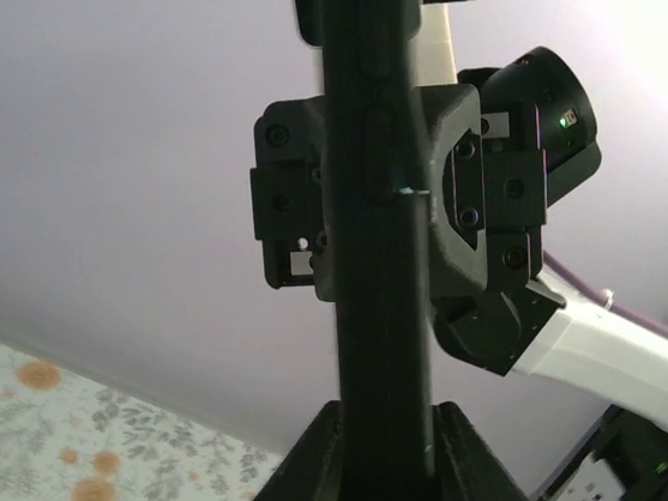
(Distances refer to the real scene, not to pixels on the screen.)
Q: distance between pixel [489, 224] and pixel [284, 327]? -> 57.6 cm.
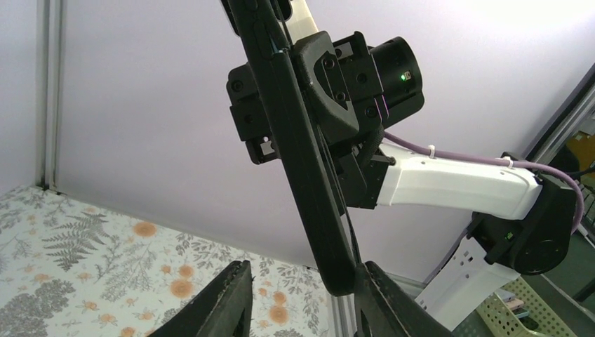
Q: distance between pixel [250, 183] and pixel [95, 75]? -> 38.6 cm.
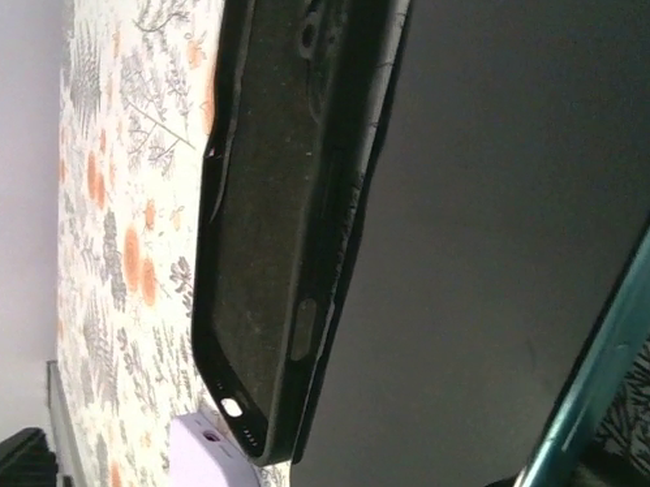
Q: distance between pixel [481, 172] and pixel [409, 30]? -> 3.7 cm.
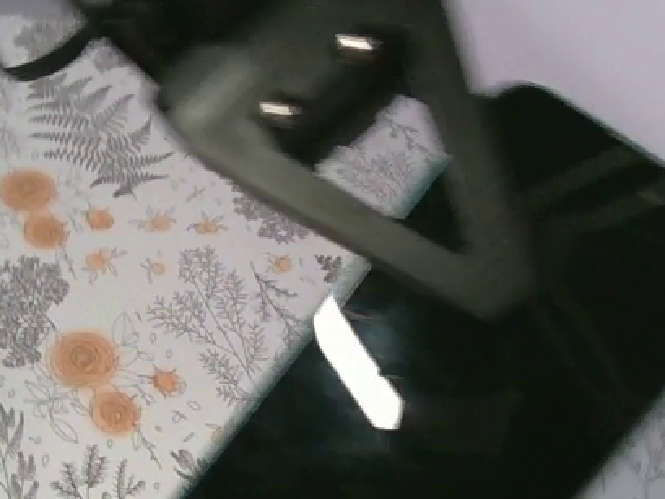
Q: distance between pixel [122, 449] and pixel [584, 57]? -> 42.9 cm.
